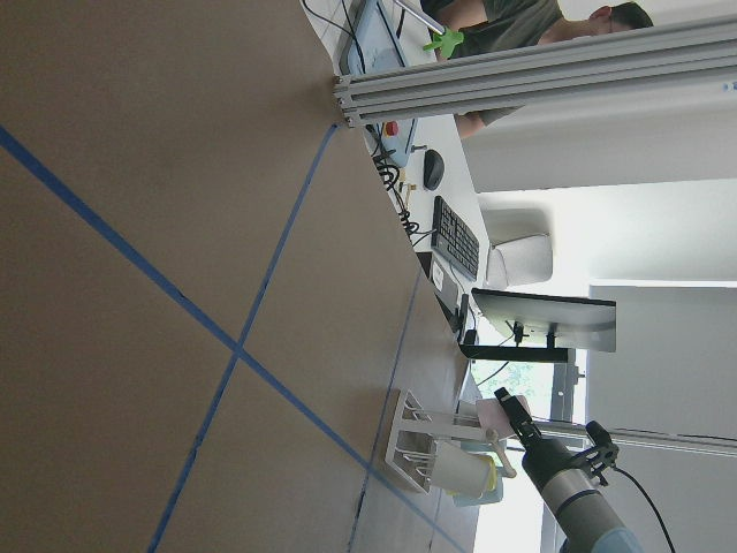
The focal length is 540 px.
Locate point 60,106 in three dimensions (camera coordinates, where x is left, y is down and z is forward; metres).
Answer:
(0.217, -0.121, 0.375)

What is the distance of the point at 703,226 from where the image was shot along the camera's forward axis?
8.011ft

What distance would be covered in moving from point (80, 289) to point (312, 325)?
33.0 centimetres

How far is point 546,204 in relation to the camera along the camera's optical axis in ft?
8.45

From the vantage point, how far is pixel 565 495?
73.2 cm

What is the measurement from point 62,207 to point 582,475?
0.72 m

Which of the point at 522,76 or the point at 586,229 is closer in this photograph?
the point at 522,76

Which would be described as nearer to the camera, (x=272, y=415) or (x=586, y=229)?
(x=272, y=415)

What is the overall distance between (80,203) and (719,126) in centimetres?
263.7

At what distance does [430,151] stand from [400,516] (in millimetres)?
864

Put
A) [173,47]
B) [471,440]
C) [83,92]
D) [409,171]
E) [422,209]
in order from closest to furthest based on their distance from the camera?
[83,92] → [173,47] → [471,440] → [409,171] → [422,209]

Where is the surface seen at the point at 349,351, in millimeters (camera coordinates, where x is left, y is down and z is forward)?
(28, 105, 779)

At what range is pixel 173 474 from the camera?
47.2 centimetres

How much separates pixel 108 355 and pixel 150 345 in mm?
41

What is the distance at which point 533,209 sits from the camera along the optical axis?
261.9 cm

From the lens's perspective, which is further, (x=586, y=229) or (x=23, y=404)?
(x=586, y=229)

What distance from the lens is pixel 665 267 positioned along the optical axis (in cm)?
274.0

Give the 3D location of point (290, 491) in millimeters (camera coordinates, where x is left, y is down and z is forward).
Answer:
(94, 253, 640)

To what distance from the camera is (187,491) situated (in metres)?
0.49

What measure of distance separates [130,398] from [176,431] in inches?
2.50

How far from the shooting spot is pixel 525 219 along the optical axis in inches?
106.03

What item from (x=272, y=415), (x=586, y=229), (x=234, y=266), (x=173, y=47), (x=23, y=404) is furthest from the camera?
(x=586, y=229)

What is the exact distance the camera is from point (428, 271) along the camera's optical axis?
3.972 feet
